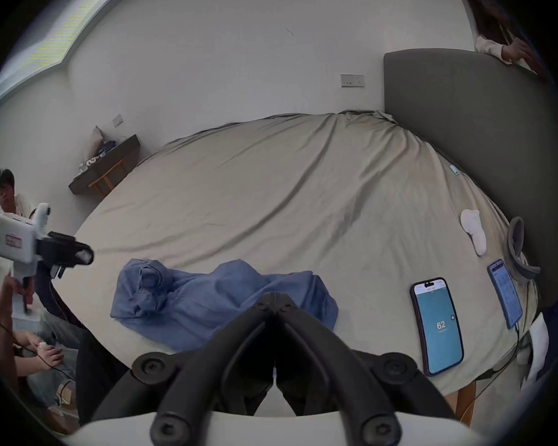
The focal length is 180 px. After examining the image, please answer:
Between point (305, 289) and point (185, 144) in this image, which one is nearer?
point (305, 289)

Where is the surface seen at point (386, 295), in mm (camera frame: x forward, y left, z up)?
(237, -174, -118)

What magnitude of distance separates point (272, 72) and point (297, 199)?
3.688 ft

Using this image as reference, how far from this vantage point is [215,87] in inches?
40.16

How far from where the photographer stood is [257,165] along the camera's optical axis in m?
0.605

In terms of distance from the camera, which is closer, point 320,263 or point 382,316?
point 382,316

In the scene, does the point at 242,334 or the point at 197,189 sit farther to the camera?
the point at 197,189

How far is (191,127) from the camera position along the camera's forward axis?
125.5 cm

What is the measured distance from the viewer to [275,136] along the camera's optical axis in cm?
81.7

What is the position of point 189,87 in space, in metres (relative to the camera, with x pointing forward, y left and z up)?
(0.998, 0.696, 1.074)

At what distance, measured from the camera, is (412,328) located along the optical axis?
0.187 metres

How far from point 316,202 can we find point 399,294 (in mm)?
269

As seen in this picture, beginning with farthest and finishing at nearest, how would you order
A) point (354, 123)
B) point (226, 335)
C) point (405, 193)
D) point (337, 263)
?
point (354, 123), point (405, 193), point (337, 263), point (226, 335)

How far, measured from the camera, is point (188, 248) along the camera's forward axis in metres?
0.372

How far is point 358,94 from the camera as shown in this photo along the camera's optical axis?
3.233ft

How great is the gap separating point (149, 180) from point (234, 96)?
0.879 meters

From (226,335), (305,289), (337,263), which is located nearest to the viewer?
(226,335)

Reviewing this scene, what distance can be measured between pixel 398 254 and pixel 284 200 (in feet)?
0.938

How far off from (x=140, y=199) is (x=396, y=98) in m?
1.542

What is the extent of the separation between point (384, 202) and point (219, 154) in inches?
28.18

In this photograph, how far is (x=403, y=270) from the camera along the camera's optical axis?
0.847 ft

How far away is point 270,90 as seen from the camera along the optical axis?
104.5 cm

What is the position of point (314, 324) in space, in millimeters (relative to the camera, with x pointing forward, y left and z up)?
(71, -16, -46)
